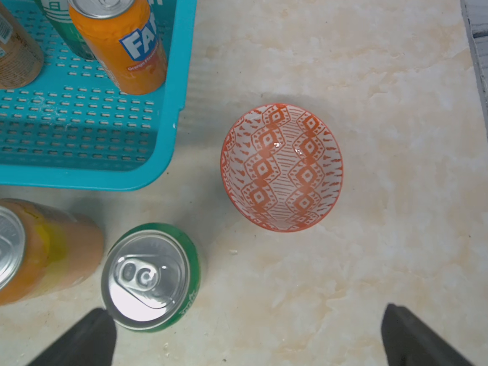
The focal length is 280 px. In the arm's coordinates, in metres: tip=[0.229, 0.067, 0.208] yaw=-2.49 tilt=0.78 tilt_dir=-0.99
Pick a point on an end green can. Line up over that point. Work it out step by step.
End green can: at (151, 276)
Spot straight below the gripper: (236, 270)
Error right in the image ≈ -0.056 m
Error up in the image ≈ 0.002 m
Image right, in the arm's axes = (cos(yaw), sin(yaw)) = (cos(-2.49), sin(-2.49)) = (-0.795, -0.606)
Image up, in the arm's axes = (-sin(yaw), cos(yaw)) = (0.606, -0.795)
Move = error right × image right + error up × image up = -0.056 × (-0.795, -0.606) + 0.002 × (0.606, -0.795) = (0.046, 0.032) m
Goal = tip + move = (0.229, 0.067) + (0.046, 0.032) = (0.275, 0.099) m
Distance to move = √(0.046² + 0.032²) = 0.056 m
Lined up already (within 0.02 m)? 0.056 ≥ 0.02, so no
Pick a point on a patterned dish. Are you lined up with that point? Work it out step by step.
Patterned dish: at (282, 167)
Spot straight below the gripper: (236, 270)
Error right in the image ≈ 0.047 m
Error up in the image ≈ 0.098 m
Image right, in the arm's axes = (cos(yaw), sin(yaw)) = (cos(-2.49), sin(-2.49)) = (-0.795, -0.606)
Image up, in the arm's axes = (-sin(yaw), cos(yaw)) = (0.606, -0.795)
Move = error right × image right + error up × image up = 0.047 × (-0.795, -0.606) + 0.098 × (0.606, -0.795) = (0.022, -0.106) m
Goal = tip + move = (0.229, 0.067) + (0.022, -0.106) = (0.251, -0.039) m
Distance to move = √(0.022² + (-0.106)²) = 0.108 m
Lined up (within 0.02 m)? 0.108 ≥ 0.02, so no
